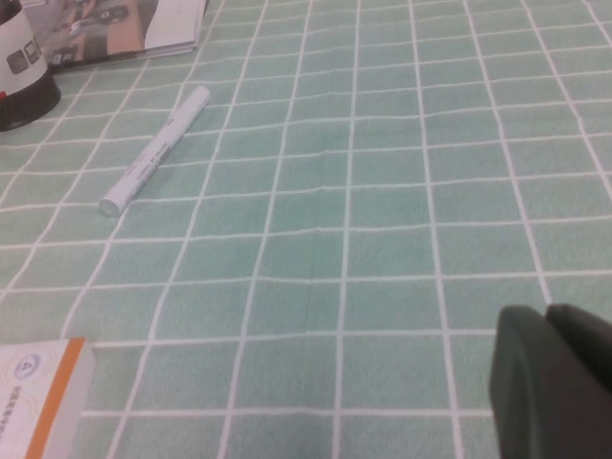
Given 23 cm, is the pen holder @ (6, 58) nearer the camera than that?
no
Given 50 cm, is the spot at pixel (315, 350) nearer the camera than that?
yes
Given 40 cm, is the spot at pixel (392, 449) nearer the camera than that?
yes
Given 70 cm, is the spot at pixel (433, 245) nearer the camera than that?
yes
